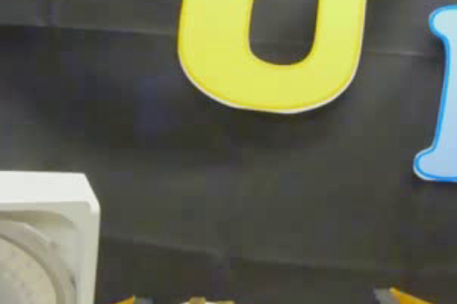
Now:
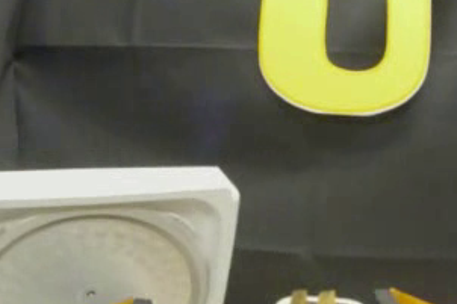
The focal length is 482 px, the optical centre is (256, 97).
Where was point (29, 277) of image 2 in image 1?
out of view
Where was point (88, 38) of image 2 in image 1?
[10, 18]
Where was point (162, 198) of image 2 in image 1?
[13, 208]
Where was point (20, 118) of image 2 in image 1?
out of view
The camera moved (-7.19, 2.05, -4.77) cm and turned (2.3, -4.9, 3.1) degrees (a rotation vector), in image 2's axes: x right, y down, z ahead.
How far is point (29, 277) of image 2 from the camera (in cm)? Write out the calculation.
Match in image 1: out of view, so can't triangulate
Depth ≈ 32.3 cm
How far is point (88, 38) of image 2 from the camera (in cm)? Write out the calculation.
Match in image 1: (10, 18)
Lens distortion: too large to triangulate
Depth ≈ 93.0 cm
